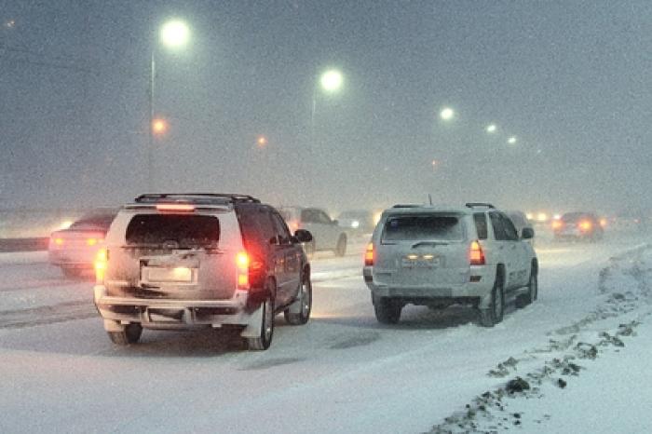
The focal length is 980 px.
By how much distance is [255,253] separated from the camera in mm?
11672

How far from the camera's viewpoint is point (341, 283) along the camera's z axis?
2250 centimetres

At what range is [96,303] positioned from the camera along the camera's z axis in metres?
11.6

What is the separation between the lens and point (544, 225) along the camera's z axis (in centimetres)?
7800

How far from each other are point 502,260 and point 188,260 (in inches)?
225

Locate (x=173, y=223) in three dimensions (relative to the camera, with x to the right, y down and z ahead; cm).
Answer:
(-185, 7, 1198)

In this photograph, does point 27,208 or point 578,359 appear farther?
point 27,208

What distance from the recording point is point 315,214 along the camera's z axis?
3294 cm

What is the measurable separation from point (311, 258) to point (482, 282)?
730 inches

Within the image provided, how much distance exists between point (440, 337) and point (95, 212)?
14.3m

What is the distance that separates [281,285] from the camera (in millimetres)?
13008

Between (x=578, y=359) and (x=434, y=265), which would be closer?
(x=578, y=359)

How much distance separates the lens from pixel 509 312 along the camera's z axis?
54.3 ft

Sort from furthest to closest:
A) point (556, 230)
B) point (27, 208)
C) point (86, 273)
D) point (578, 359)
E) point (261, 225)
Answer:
point (27, 208) → point (556, 230) → point (86, 273) → point (261, 225) → point (578, 359)

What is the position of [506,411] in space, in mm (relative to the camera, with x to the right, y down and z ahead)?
(1392, 1500, 7605)

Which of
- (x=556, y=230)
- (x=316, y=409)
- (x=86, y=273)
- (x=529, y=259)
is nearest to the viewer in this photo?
(x=316, y=409)

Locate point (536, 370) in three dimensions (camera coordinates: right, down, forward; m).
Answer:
(2.00, 1.45, 9.34)

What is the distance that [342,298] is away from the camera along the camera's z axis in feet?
62.0

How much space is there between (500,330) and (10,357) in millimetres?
6538

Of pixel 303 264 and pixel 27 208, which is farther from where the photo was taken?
pixel 27 208

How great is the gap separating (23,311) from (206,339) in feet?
14.8

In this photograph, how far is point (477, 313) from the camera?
14.6 metres

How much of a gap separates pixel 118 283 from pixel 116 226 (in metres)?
0.69
